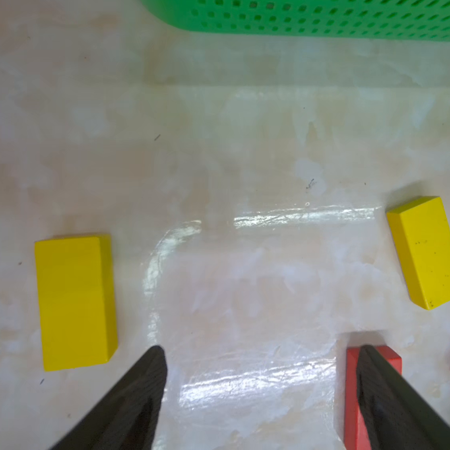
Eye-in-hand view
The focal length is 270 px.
[request] The lone yellow block length? Use a full sentence.
[reply] Based on the photo, the length of the lone yellow block is estimated at 0.061 meters.
